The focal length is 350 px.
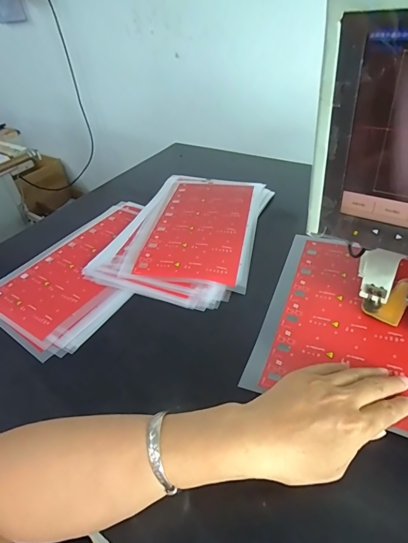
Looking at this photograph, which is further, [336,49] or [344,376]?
[344,376]

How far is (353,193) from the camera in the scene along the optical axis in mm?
275

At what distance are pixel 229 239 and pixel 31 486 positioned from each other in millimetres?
375

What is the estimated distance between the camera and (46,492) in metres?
0.25

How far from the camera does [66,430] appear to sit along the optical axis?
277mm

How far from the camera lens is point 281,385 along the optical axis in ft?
1.01

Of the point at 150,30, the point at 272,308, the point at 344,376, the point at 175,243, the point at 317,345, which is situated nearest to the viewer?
the point at 344,376

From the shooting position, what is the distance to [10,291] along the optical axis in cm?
49.1

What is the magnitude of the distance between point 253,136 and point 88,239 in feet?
4.03

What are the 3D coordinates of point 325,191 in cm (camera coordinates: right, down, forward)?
(9.7, -6.4, 28.2)

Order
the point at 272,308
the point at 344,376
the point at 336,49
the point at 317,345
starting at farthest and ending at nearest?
the point at 272,308
the point at 317,345
the point at 344,376
the point at 336,49

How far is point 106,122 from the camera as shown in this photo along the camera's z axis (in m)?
1.49

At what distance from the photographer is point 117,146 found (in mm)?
1542

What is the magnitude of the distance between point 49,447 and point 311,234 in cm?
27.1

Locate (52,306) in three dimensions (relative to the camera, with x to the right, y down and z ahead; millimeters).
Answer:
(-199, 47, 465)

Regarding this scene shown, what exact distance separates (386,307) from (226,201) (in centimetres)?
30.2

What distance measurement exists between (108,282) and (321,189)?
1.026 feet

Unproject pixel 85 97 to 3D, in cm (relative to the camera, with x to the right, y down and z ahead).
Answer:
(-47.4, -69.4, 141.0)

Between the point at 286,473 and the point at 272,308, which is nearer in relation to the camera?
the point at 286,473

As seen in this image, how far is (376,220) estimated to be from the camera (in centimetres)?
27.4

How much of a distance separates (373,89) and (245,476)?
11.01 inches

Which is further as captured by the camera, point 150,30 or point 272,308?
point 150,30

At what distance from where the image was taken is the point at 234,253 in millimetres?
506
